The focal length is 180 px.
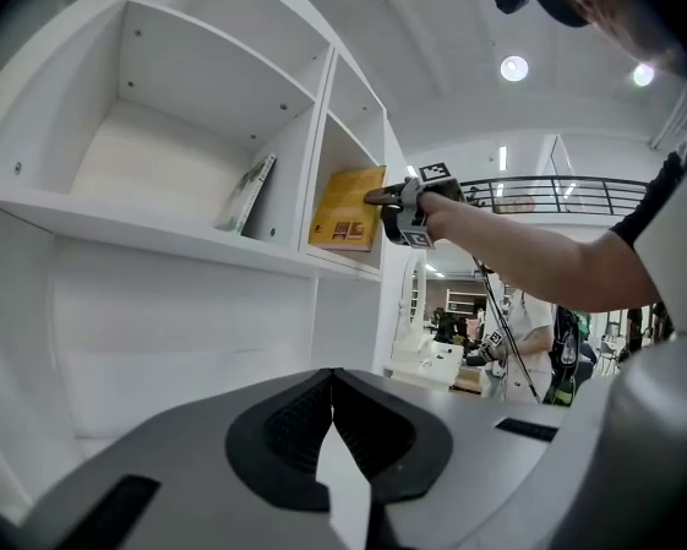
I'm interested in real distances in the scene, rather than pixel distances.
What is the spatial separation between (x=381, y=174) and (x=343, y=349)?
51.1 cm

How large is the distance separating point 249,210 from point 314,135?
0.18 m

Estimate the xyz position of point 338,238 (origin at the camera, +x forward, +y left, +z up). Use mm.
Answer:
(413, 11, 83)

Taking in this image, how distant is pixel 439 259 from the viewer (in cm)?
526.3

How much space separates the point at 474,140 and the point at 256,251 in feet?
18.34

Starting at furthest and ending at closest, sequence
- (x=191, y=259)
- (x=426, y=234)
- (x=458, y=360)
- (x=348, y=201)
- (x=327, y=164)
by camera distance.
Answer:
1. (x=458, y=360)
2. (x=327, y=164)
3. (x=348, y=201)
4. (x=191, y=259)
5. (x=426, y=234)

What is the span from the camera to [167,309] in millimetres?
295

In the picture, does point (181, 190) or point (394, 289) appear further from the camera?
point (394, 289)

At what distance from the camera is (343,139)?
0.39 meters

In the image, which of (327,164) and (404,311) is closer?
(327,164)

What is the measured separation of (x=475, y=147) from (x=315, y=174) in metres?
5.46

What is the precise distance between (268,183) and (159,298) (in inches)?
13.29

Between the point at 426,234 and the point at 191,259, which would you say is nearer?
the point at 426,234

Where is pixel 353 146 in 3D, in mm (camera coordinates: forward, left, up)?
(415, -29, 325)

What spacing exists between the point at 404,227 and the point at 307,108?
313 mm

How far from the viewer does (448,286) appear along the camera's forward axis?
570.0 centimetres

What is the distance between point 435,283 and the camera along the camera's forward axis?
592.0cm

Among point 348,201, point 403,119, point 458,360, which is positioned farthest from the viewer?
point 403,119

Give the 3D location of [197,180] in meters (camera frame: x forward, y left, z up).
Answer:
(0.328, 0.331, 0.221)

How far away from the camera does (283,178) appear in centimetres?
30.5

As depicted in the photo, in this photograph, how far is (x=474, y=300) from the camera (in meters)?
5.18

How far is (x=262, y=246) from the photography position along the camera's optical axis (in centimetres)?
22.7

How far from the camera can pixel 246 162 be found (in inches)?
16.43
